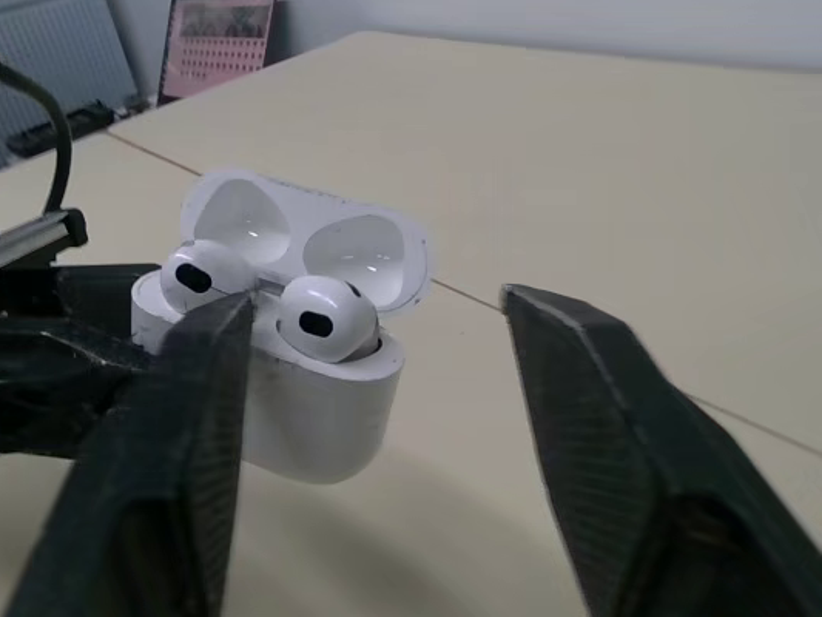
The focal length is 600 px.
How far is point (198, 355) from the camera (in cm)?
7.7
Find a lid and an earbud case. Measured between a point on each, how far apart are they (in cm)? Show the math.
Lid: pixel (292, 230), depth ≈ 11.4 cm
Earbud case: pixel (316, 415), depth ≈ 10.3 cm
Difference across the image ≈ 3.3 cm
Depth difference = 11.4 - 10.3 = 1.1 cm
Distance = sqrt(difference across the image^2 + depth difference^2) = sqrt(3.3^2 + 1.1^2) = 3.5 cm
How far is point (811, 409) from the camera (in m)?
0.22
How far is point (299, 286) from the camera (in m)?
0.10
